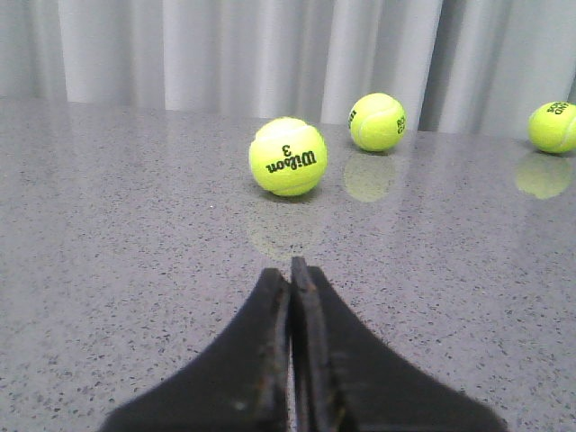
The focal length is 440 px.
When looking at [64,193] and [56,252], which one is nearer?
[56,252]

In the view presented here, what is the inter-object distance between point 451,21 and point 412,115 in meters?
0.13

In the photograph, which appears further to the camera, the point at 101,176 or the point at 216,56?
the point at 216,56

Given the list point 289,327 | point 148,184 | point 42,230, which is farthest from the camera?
point 148,184

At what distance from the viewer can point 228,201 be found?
0.37 metres

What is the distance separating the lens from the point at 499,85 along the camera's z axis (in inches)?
24.77

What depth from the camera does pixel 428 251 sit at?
31.6 centimetres

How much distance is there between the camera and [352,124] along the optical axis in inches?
20.18

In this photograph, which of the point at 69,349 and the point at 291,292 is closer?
the point at 291,292

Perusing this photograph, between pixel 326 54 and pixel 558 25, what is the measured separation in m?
0.30

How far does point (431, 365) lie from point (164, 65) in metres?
0.54

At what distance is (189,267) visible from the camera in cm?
27.6

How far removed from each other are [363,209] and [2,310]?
0.26 meters

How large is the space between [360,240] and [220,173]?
16.7cm

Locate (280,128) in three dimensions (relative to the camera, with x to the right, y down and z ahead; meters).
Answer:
(-0.007, -0.056, 0.354)

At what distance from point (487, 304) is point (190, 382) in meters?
0.24

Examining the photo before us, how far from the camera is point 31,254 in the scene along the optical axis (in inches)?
11.00

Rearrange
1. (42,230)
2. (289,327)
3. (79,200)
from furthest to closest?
(79,200)
(42,230)
(289,327)

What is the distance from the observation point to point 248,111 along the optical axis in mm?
645

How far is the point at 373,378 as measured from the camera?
0.06m

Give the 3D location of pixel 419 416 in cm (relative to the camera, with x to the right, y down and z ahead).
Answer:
(1.5, 2.5, 5.2)

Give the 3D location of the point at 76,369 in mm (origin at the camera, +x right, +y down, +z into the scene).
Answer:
(-93, 75, 197)

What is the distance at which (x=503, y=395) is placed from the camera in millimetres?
200
